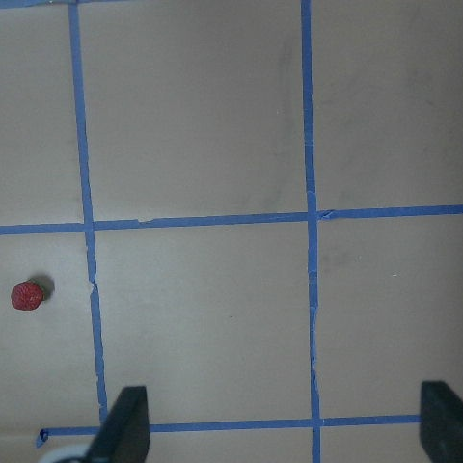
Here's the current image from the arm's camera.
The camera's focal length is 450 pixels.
The TCP must translate sideways to align with the strawberry, by 246 millimetres left.
To be level with the strawberry, the gripper must still advance 301 millimetres.
